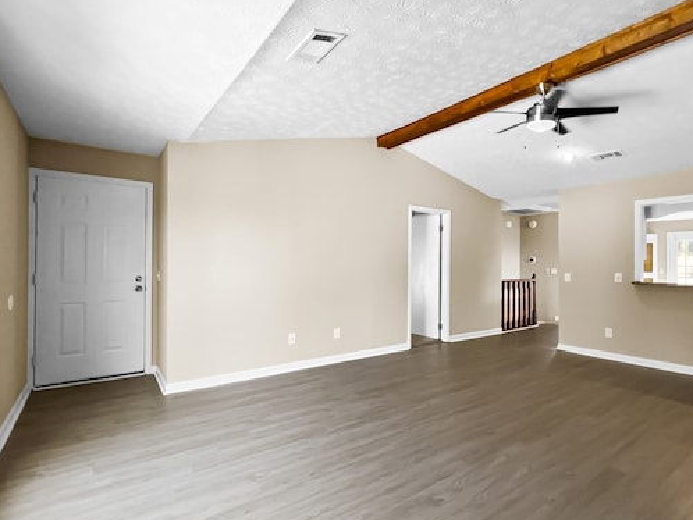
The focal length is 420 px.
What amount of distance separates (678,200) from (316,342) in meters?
4.67

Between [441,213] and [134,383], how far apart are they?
178 inches

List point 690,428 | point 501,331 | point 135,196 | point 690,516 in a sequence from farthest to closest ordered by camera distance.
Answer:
point 501,331
point 135,196
point 690,428
point 690,516

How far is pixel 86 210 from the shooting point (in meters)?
4.36

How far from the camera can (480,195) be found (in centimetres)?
670

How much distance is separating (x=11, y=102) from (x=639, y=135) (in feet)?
18.4

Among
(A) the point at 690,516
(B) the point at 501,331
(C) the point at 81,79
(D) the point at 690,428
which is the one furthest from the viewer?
(B) the point at 501,331

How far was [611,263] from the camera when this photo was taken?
543 cm

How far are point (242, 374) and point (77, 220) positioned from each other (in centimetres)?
229

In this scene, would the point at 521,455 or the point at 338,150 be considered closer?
the point at 521,455

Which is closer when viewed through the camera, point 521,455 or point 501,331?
point 521,455

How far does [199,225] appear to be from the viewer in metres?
4.21

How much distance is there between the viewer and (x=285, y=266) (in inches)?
187

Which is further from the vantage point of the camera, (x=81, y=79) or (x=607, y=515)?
(x=81, y=79)

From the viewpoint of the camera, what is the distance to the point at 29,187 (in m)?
4.06

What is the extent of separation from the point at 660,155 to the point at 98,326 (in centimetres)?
634

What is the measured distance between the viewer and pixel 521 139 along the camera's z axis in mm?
4687

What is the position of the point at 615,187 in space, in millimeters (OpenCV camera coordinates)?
(3610, -983, 5355)

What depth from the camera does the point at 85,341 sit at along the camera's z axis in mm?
4441

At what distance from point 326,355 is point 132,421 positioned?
2.19 meters

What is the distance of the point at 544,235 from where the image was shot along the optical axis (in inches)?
338

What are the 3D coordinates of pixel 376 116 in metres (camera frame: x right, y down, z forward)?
(0.32, -1.52, 4.28)

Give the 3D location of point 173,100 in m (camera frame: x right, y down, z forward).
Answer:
(-1.26, -1.17, 3.04)
